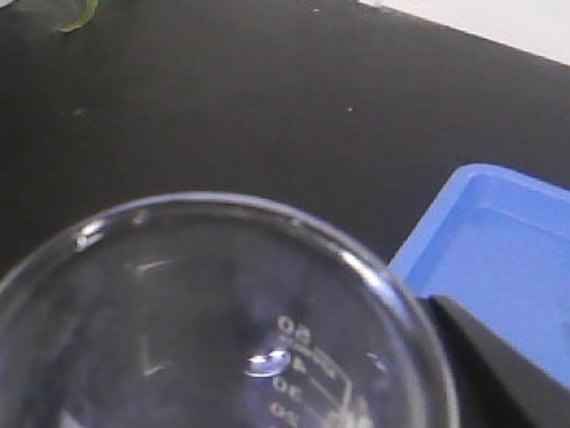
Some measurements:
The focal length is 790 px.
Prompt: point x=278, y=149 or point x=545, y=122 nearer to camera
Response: point x=278, y=149

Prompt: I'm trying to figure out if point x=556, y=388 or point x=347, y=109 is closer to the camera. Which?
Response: point x=556, y=388

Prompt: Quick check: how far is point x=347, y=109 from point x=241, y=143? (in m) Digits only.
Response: 0.134

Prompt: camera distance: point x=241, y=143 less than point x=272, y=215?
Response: No

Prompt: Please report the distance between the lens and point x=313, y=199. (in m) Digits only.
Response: 0.660

